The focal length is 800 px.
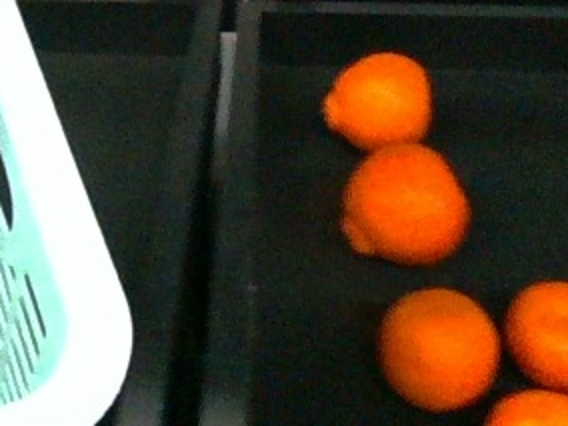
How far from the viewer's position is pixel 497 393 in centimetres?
55.7

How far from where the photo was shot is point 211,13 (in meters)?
0.742

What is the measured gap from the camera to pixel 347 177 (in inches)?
28.44

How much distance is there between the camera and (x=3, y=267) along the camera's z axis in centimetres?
29.3

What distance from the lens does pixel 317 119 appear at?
0.788 meters

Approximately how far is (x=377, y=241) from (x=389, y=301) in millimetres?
45

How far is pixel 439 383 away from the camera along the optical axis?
51.8 cm

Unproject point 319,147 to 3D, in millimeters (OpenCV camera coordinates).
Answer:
(31, -62, 750)

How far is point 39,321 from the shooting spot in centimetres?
24.1

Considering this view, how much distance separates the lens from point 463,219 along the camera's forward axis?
2.070 feet

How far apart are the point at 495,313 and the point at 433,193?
97 millimetres

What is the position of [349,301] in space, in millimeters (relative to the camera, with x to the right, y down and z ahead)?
(46, 64, 608)

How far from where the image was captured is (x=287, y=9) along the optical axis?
81.6 centimetres

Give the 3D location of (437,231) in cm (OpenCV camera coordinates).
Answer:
(11.2, 1.2, 61.4)

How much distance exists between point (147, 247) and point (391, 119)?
322 mm

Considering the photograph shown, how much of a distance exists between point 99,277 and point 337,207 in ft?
1.545
